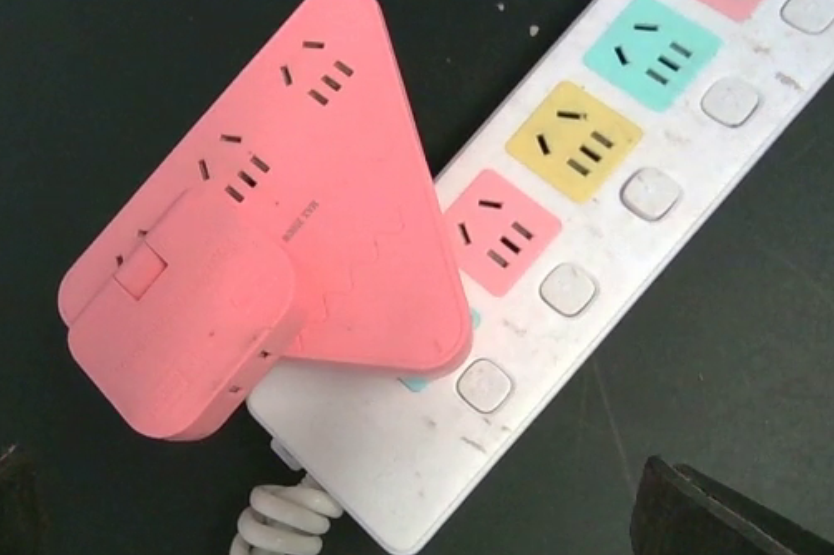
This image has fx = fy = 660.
Input: Which side of the frame should the socket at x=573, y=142 be slid toward to align with the gripper?
Output: Left
Input: In the camera's frame, what displacement brings the pink adapter at x=304, y=160 to where the socket at x=573, y=142 is? Give left/right, up/down and forward/back.
Output: Right 92 millimeters; up 9 millimeters; forward 15 millimeters
